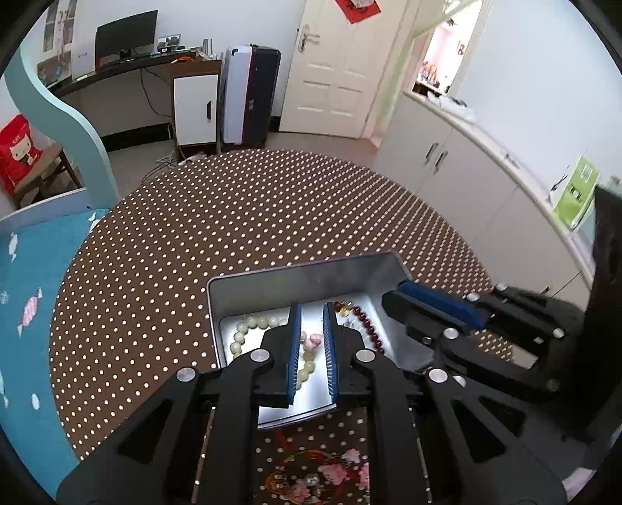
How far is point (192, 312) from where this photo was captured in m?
0.186

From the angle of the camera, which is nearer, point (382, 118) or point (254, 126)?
point (254, 126)

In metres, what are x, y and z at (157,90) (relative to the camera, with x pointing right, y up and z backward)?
(-1.230, 1.296, -1.275)

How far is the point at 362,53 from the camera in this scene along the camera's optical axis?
4.730ft

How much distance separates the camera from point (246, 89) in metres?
1.231

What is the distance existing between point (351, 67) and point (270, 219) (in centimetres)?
203.5

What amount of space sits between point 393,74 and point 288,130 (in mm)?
1151

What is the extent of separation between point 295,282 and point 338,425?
0.399ft

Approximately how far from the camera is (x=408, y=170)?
1077mm

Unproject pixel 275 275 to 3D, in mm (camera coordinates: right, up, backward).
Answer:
(-23, -15, -155)

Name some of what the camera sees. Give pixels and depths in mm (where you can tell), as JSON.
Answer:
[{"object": "pale green bead bracelet", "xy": [241, 329]}, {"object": "pink charm", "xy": [309, 343], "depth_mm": 183}, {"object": "blue bed", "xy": [31, 279]}, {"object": "round table", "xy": [234, 217], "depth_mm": 262}, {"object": "silver metal tin", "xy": [308, 278], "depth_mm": 170}, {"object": "dark red bead bracelet", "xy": [370, 325]}]

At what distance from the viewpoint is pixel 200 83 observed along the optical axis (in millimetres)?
979

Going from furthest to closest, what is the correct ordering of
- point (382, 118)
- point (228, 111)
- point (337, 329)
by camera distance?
point (382, 118)
point (228, 111)
point (337, 329)

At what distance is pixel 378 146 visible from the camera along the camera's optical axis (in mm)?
2220

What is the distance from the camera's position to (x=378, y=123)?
6.936 feet

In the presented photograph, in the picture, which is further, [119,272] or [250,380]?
[119,272]

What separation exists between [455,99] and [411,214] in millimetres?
1162

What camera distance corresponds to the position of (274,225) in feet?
0.880
